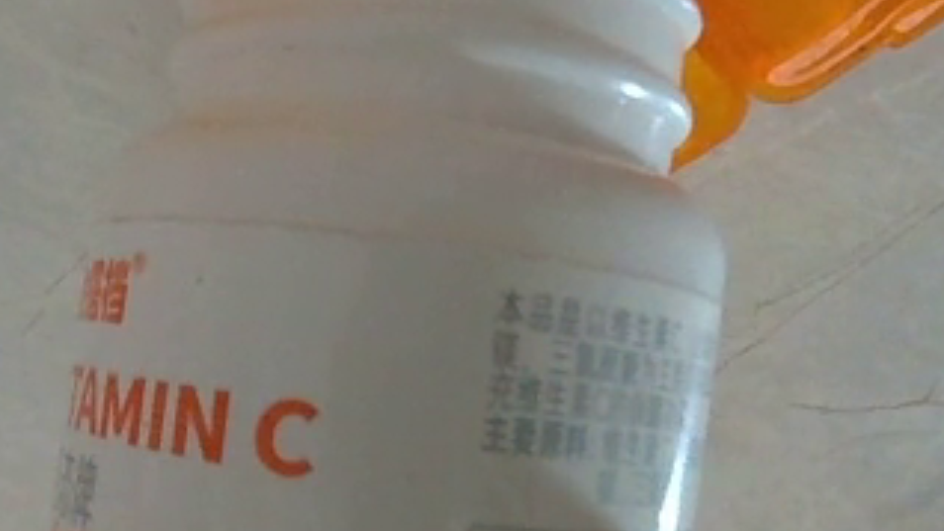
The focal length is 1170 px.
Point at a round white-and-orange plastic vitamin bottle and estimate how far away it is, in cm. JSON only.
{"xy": [393, 446], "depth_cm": 6.8}
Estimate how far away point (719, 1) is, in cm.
9.4
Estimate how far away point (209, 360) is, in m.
0.070
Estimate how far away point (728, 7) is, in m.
0.094
